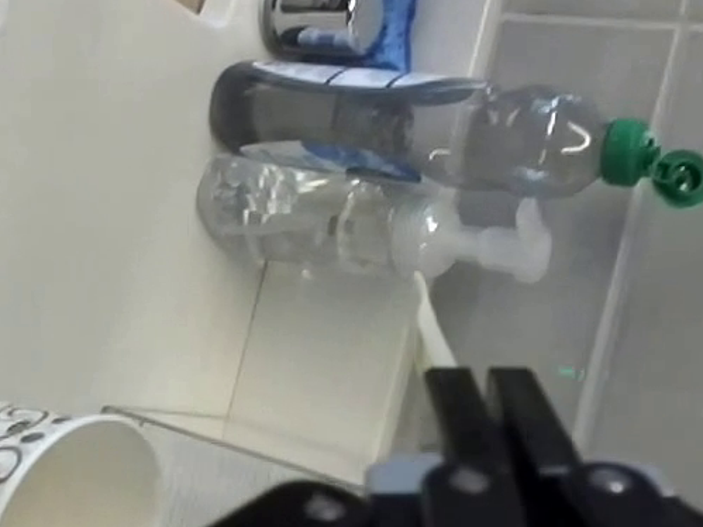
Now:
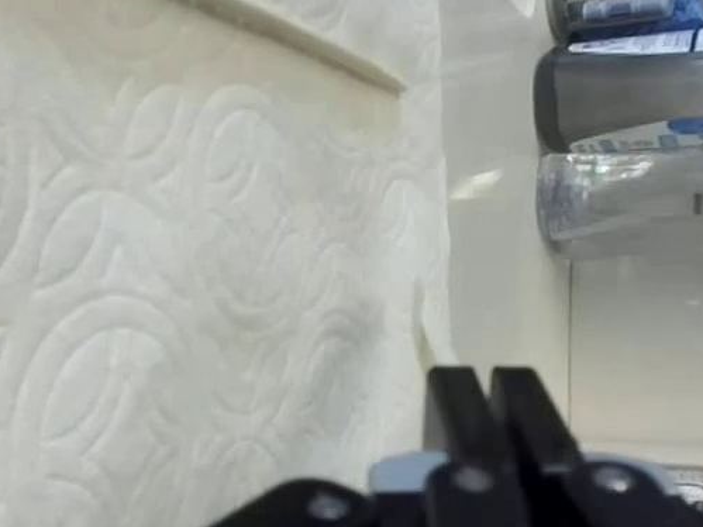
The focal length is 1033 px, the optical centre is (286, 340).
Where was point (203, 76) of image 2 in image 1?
out of view
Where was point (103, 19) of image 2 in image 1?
out of view
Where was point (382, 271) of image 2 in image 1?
out of view
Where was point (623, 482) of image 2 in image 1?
on the gripper
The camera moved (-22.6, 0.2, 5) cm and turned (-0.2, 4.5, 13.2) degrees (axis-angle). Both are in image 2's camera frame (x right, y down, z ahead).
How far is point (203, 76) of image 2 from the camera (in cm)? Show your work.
Match in image 1: out of view, so can't triangulate
Depth by eye ≈ 22.2 cm
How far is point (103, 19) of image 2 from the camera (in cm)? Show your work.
Match in image 1: out of view, so can't triangulate
Depth by eye ≈ 19.0 cm
